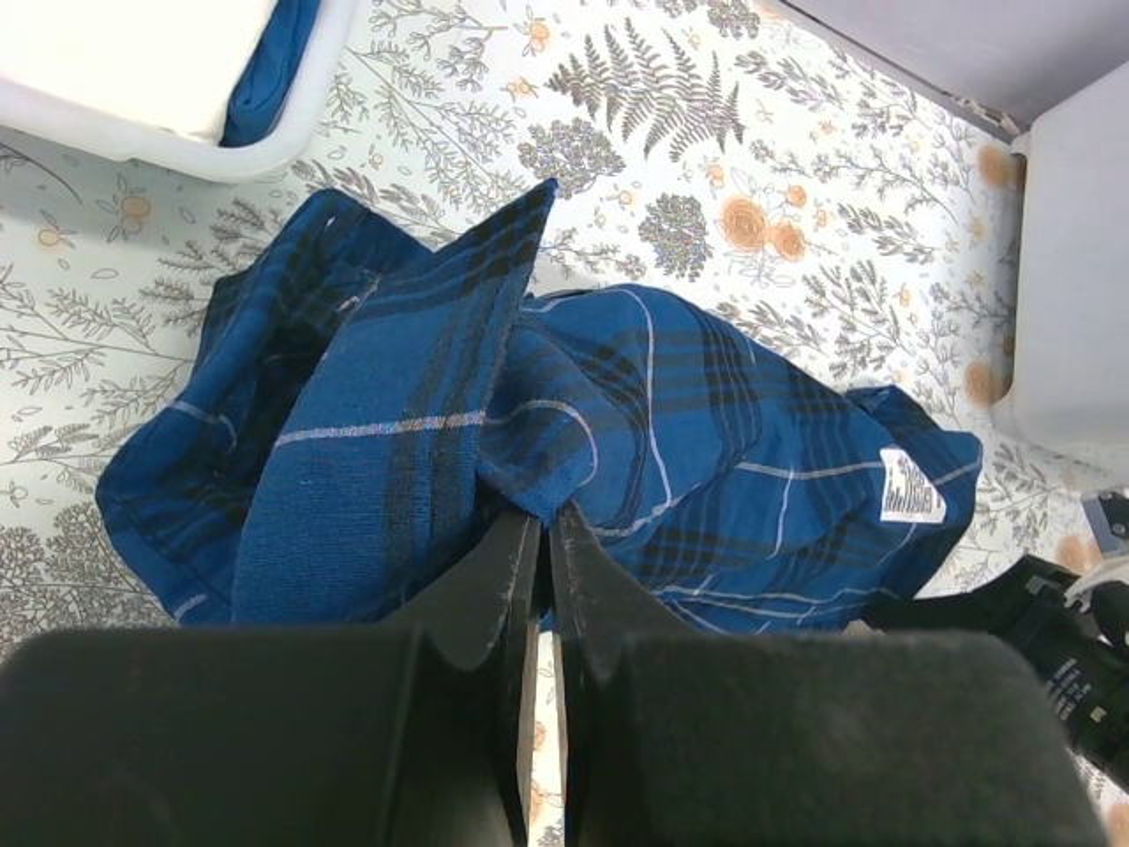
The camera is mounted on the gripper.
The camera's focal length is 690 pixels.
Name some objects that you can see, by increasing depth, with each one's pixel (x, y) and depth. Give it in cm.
- white plastic bin: [83, 129], 25.7 cm
- white cloth: [175, 66], 27.5 cm
- blue cloth: [258, 97], 29.0 cm
- white plastic bin: [1068, 396], 51.5 cm

